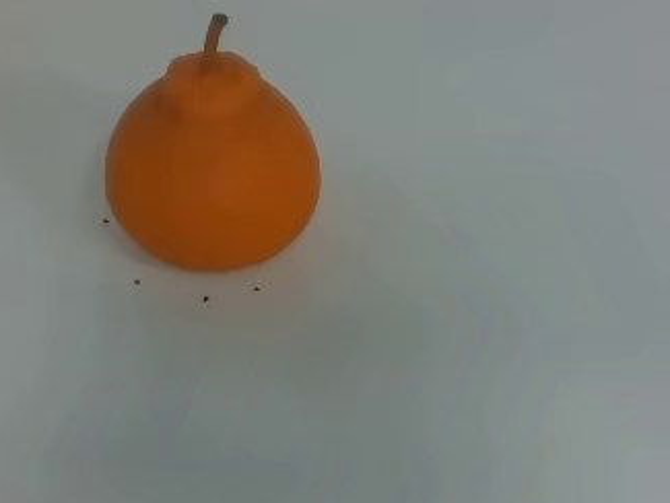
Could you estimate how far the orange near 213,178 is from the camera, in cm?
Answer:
Approximately 42.9 centimetres
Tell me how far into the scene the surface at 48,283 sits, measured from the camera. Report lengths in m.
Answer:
Approximately 0.481 metres
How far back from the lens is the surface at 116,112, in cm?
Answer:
Approximately 55.8 centimetres
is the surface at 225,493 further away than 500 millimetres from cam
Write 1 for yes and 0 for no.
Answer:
0
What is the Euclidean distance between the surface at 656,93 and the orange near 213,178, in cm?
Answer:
Approximately 23.8 centimetres
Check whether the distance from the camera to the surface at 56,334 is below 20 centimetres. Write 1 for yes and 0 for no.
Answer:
0
